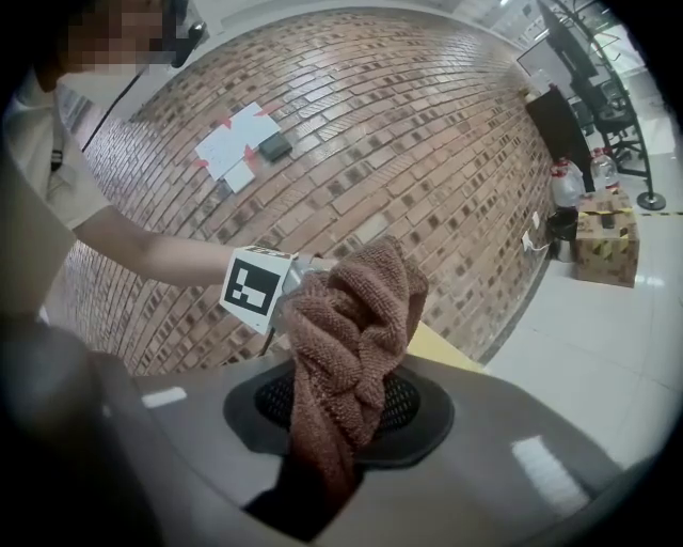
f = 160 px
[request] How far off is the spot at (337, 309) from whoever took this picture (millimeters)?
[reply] about 72 mm
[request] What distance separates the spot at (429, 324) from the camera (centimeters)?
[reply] about 60 cm
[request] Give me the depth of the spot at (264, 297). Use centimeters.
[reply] about 16 cm
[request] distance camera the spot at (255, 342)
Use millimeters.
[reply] about 527 mm
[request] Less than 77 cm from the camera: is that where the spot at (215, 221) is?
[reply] yes
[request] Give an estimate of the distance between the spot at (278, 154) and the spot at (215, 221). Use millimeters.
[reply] about 316 mm
